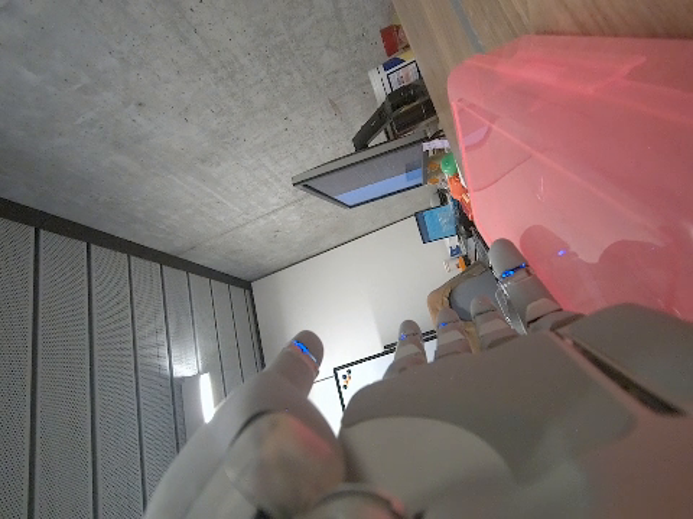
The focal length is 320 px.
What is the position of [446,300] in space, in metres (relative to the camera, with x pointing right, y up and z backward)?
(0.509, -0.193, -1.586)

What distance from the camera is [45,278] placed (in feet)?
4.523

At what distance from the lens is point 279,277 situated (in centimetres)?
273.3

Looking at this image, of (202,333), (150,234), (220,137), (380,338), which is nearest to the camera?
(220,137)

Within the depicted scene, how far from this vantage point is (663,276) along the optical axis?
0.263 ft

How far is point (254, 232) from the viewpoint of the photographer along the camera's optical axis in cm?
209.7

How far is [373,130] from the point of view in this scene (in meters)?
1.017

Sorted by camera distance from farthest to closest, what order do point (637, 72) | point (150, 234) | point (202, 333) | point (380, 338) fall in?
point (380, 338), point (202, 333), point (150, 234), point (637, 72)

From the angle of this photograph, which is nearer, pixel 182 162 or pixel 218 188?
pixel 182 162

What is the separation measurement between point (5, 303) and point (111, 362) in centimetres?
43.7

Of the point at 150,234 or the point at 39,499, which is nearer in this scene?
the point at 39,499

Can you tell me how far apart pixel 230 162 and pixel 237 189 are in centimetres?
19.6

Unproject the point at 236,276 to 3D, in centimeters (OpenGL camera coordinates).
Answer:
(-88.8, -13.0, -263.1)

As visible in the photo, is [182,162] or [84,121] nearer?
[84,121]

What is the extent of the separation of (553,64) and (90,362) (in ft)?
5.989

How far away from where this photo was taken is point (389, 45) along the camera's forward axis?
1073 mm

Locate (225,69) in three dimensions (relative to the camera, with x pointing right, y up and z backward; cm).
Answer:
(-39.2, 56.9, -109.7)

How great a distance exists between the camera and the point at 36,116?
107.8 centimetres

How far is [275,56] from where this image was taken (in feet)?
3.600

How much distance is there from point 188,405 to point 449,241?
185.2 centimetres

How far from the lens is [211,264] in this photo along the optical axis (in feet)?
7.637

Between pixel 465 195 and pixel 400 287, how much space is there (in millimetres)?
1313

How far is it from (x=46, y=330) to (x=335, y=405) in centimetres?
164.0
